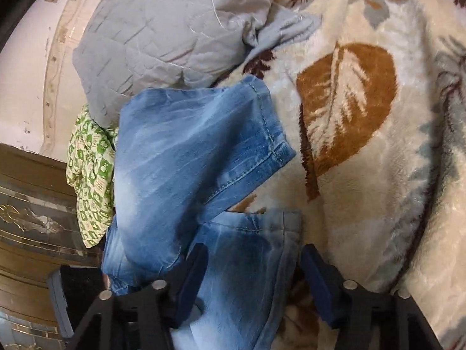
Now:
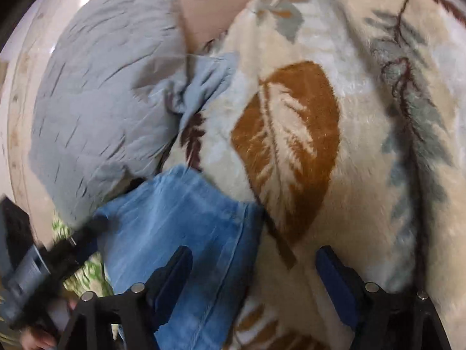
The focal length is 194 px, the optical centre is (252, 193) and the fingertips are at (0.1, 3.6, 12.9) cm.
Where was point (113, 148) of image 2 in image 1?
[176, 54]
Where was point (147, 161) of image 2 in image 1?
[205, 75]
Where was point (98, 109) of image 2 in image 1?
[174, 16]
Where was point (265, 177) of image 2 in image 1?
[317, 115]
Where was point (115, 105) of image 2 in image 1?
[193, 18]
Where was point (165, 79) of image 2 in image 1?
[247, 13]
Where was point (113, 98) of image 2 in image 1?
[194, 12]
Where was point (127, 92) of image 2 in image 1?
[210, 10]
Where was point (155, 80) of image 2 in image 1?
[239, 11]
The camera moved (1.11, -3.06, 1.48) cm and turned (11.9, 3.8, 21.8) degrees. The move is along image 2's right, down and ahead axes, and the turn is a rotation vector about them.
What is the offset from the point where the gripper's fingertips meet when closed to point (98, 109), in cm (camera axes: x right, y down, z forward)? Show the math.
In image 1: (174, 16)
Lens distortion: large, but it has little effect on this depth
With the camera's turn undone = (174, 16) rotated by (-11.9, -3.8, -21.8) degrees = (122, 111)
Shift in x = 122 - 98 = 24 px
Pixels from centre = 122 - 252 = -130 px
Depth = (focal length × move right - pixels from centre × move ahead) / shift = (194 × 1.11 - (-130) × 1.48) / 24 = (215.34 - (-192.4)) / 24 = 407.74 / 24 = 17.0 cm
Right of the camera ≈ -19.5 cm
Down from the camera ≈ -10.6 cm
From the fingertips = (right, down, depth) - fingertips = (-19.5, -10.6, 17.0) - (0.1, 3.6, 12.9) = (-19.6, -14.2, 4.1) cm
Would closing now pinch that exact spot? no
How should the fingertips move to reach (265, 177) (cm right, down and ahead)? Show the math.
In image 1: (317, 115)
Lens distortion: too large to triangulate
Estimated depth ≈ 12.3 cm
Right of the camera = (x - centre x) × depth / focal length = (265 - 252) × 12.3 / 194 = 0.8 cm
Down from the camera = (y - centre y) × depth / focal length = (177 - 193) × 12.3 / 194 = -1.0 cm
From the fingertips = (right, down, depth) - fingertips = (0.8, -1.0, 12.3) - (0.1, 3.6, 12.9) = (0.7, -4.6, -0.6) cm
Would closing now pinch that exact spot? no
